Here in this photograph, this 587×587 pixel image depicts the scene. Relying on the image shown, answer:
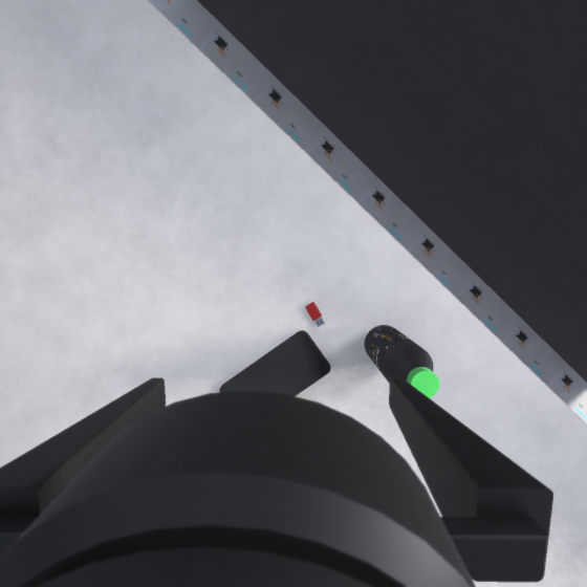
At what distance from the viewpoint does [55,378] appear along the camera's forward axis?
21.27 inches

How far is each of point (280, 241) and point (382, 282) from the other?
0.162 meters

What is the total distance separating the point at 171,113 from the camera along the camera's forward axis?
0.499 m

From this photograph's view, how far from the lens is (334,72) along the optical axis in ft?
2.568

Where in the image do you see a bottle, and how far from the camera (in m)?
[401, 359], 0.402 m

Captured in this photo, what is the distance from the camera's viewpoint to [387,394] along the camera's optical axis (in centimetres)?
54.6

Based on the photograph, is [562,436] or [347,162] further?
[347,162]

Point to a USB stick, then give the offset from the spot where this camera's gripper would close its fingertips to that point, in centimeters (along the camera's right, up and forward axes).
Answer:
(314,313), offset (3.9, 1.4, 36.4)

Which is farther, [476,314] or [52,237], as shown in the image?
[476,314]

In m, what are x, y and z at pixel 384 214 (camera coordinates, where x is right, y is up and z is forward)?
(0.285, 0.249, 1.119)

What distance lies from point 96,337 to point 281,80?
0.909 metres

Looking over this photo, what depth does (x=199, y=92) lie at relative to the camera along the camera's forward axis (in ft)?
1.626

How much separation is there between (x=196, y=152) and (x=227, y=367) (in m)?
0.316

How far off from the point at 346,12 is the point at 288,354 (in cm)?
57.1

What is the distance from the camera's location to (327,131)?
3.578 ft

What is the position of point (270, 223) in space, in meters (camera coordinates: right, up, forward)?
(-0.033, 0.101, 0.516)

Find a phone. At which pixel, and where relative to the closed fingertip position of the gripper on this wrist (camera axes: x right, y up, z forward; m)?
(283, 368), offset (-0.007, -0.068, 0.373)

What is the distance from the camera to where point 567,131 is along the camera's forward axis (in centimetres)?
45.6

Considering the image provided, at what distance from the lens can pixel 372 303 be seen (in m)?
0.530

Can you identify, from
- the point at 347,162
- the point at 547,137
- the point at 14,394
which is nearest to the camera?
the point at 547,137
